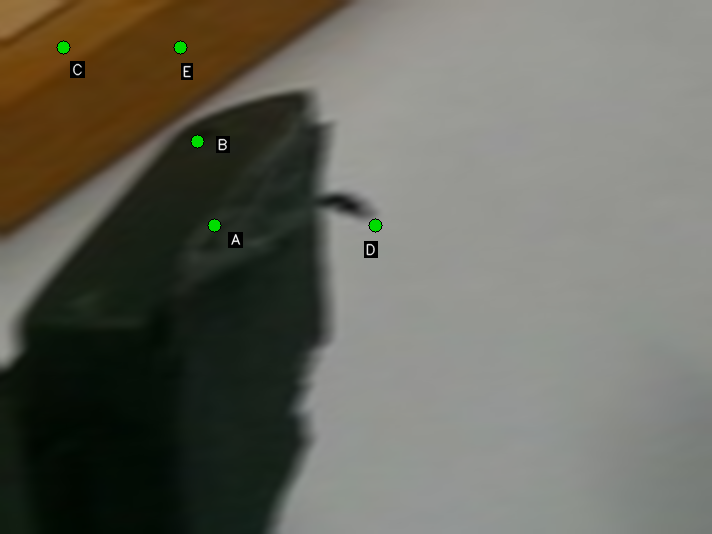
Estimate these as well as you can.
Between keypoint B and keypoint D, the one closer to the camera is keypoint B.
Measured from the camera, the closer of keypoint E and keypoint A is keypoint A.
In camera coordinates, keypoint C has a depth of 6 inches.
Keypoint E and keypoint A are 4 inches apart.
